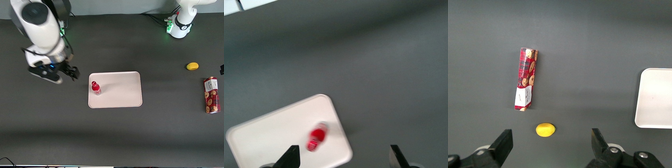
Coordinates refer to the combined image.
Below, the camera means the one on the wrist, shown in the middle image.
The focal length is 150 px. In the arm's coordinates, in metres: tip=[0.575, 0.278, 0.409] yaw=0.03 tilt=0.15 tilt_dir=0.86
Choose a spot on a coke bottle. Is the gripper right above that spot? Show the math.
Coke bottle: at (316, 137)
Spot straight below the gripper: (339, 108)
Error right in the image ≈ -0.071 m
Error up in the image ≈ -0.077 m
Image right, in the arm's axes = (cos(yaw), sin(yaw)) = (cos(0.03), sin(0.03)) = (1.000, 0.030)
Image up, in the arm's axes = (-sin(yaw), cos(yaw)) = (-0.030, 1.000)
Move = error right * image right + error up * image up = -0.071 * (1.000, 0.030) + (-0.077) * (-0.030, 1.000) = (-0.069, -0.079) m
New position = tip + move = (0.575, 0.278) + (-0.069, -0.079) = (0.506, 0.199) m
Length of the move = sqrt((-0.069)^2 + (-0.079)^2) = 0.105 m
Lined up (within 0.02 m)? 0.105 >= 0.02, so no
